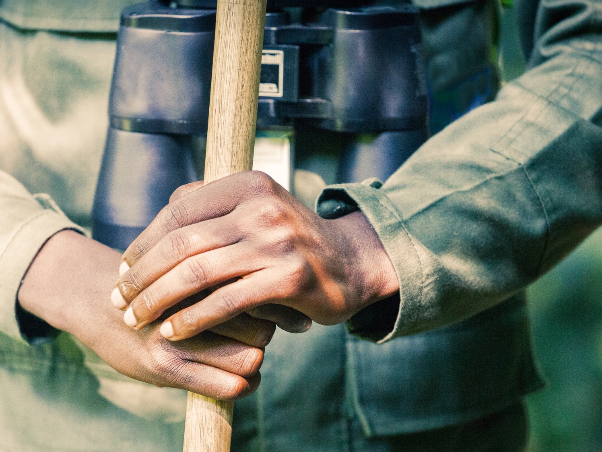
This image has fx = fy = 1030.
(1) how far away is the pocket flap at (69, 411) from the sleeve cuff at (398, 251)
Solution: ~24.6 cm
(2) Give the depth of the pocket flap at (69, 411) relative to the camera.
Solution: ~67.7 cm
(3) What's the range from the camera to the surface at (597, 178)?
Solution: ~62.8 cm
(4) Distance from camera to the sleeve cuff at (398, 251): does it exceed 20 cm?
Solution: yes
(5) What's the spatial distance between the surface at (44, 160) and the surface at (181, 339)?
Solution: ~20.6 cm
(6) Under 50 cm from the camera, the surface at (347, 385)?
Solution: no
